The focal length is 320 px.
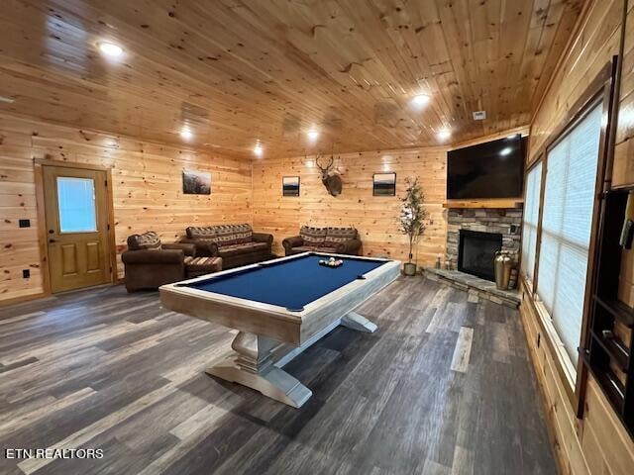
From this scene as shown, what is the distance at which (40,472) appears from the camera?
5.46 ft

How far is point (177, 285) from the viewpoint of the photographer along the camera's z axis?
8.02 ft

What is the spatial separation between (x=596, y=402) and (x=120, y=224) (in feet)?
20.6

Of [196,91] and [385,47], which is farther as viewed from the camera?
[196,91]

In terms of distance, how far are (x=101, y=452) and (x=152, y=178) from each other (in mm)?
5114

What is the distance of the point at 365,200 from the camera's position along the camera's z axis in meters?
7.00

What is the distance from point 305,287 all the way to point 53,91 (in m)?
3.39

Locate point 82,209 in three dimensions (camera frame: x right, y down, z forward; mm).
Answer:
(-3717, -448, 5047)

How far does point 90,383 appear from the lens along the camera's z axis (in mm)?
2471

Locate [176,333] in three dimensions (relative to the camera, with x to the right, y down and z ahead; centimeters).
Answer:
(-151, 104, 342)

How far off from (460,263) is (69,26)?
5994mm

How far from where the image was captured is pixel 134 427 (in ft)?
6.54

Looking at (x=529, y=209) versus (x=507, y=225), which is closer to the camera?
(x=529, y=209)

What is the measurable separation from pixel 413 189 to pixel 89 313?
5.69 meters

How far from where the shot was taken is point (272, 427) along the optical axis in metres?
2.03

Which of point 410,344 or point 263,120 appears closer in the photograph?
point 410,344

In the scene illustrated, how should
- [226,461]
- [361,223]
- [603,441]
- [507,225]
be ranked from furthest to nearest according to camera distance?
[361,223], [507,225], [226,461], [603,441]

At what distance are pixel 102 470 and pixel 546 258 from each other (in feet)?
11.7

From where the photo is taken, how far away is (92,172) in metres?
5.10

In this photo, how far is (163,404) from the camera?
2234 millimetres

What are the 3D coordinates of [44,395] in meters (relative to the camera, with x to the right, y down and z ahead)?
(-1.98, 1.15, 2.31)

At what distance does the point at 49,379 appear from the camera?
2512mm

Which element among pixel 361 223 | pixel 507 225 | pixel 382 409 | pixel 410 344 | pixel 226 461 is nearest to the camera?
pixel 226 461
